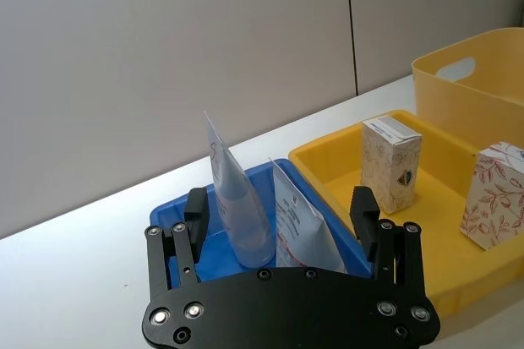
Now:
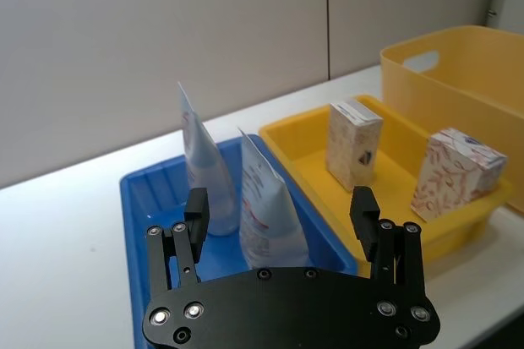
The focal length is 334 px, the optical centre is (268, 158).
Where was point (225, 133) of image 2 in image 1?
[254, 161]
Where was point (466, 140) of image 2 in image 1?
[523, 155]
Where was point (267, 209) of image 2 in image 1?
[304, 247]
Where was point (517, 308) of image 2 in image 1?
out of view
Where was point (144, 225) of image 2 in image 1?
hidden
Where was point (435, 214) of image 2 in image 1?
[491, 237]
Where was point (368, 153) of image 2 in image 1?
[408, 173]
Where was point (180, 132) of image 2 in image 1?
[208, 159]
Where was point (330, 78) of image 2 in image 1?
[358, 93]
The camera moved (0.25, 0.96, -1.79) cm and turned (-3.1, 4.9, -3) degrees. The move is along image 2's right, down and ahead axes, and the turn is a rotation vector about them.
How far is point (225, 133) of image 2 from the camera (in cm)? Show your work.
In image 1: (254, 161)
Lens distortion: small
Without the rotation = (254, 161) rotated by (3.1, -4.9, 3) degrees = (226, 141)
Shift in y = 141 - 133 = 8 px, too small to triangulate
Depth ~ 58.1 cm
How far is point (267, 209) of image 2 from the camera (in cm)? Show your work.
In image 1: (304, 247)
Lens distortion: small
Without the rotation = (304, 247) rotated by (3.1, -4.9, 3) degrees = (271, 228)
Shift in y = 228 - 209 = 19 px
Pixels from centre = 228 - 158 = 70 px
Depth = (focal length * move down - pixels from centre * move ahead) / shift = (334 * 0.96 - 70 * (-1.79)) / 19 = (320.64 - (-125.3)) / 19 = 445.94 / 19 = 23.5 cm
